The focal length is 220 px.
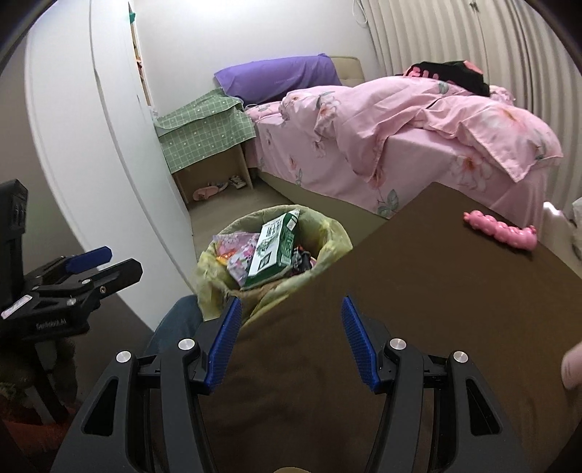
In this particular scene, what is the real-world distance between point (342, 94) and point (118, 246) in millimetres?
689

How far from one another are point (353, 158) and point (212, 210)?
134.8 centimetres

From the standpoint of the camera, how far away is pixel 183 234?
3.645ft

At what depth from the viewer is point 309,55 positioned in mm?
1671

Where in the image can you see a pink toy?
[501, 231]

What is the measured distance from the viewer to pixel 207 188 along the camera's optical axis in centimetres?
186.7

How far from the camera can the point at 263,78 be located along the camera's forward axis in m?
1.526

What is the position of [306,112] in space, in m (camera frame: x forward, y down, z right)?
(0.688, -0.461, 0.055)

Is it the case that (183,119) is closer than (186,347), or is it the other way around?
(186,347)

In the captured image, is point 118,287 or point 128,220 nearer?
point 118,287

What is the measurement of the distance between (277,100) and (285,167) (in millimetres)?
880

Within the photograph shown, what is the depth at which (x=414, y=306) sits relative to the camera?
20.4 cm

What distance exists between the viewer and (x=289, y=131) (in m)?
0.991

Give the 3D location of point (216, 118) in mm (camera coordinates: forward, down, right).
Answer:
(1358, -901, -527)

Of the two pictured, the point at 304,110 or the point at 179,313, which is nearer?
the point at 179,313

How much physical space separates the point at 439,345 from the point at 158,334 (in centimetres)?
41.8

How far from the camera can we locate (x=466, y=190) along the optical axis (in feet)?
1.189

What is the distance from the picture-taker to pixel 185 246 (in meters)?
1.028
